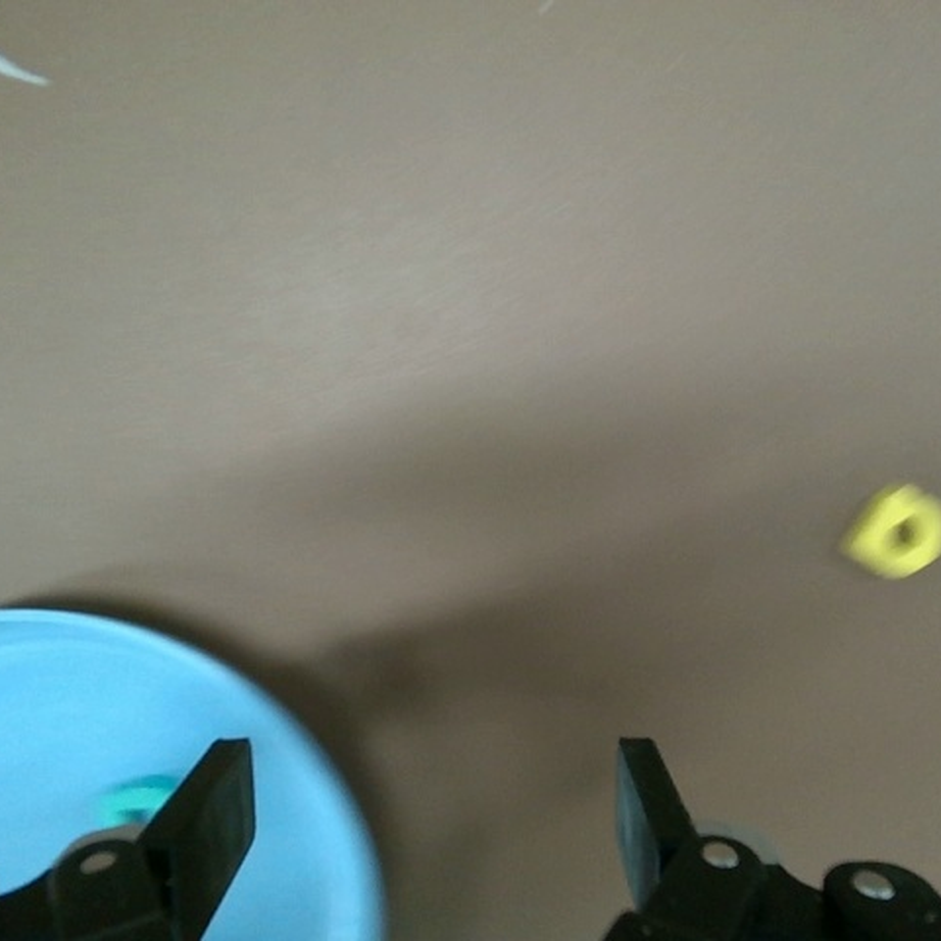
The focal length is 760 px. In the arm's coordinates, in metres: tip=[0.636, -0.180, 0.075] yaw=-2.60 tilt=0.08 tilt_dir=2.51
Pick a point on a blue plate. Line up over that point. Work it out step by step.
Blue plate: at (8, 726)
Where the gripper would land: (442, 631)
Gap right in the image ≈ -0.138 m
Gap up in the image ≈ -0.023 m
Image right, in the arm's axes = (cos(yaw), sin(yaw)) = (cos(-2.60), sin(-2.60)) = (-0.857, -0.516)
Image up, in the arm's axes = (-sin(yaw), cos(yaw)) = (0.516, -0.857)
Move = gap right * image right + gap up * image up = -0.138 * (-0.857, -0.516) + (-0.023) * (0.516, -0.857) = (0.106, 0.091) m
New position = tip + move = (0.636, -0.180) + (0.106, 0.091) = (0.742, -0.089) m
Length of the move = sqrt(0.106^2 + 0.091^2) = 0.140 m
Lined up before moving (within 0.02 m)? 0.140 >= 0.02, so no
